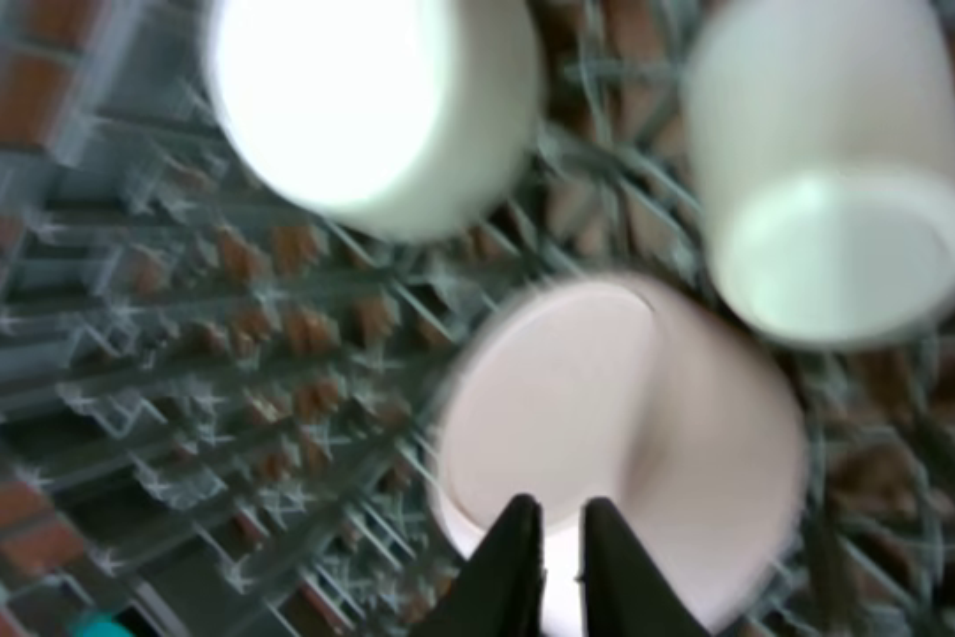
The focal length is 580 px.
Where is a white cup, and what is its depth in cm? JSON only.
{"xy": [377, 99], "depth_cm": 18.3}
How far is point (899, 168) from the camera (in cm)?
11.5
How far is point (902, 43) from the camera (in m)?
0.141
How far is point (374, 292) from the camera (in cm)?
26.0
